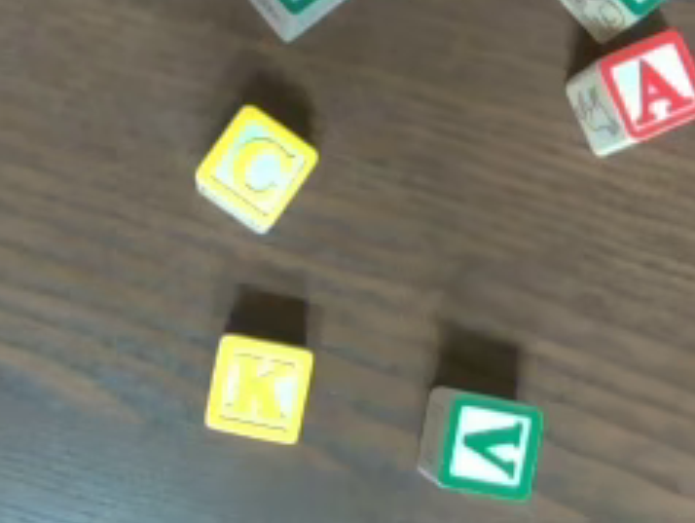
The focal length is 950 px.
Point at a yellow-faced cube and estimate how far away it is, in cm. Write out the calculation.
Position in the image: (258, 165)
Edge pixels: (228, 209), (284, 127)
Size in the image = √((284 - 228)² + (209 - 127)²) = 99 px
Actual size ≈ 3.2 cm
Depth = focal length × actual size / size in the image = 950 × 3.2 / 99 = 30.7 cm
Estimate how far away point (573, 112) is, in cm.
33.6
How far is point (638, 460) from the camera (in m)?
0.33
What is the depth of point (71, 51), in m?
0.34
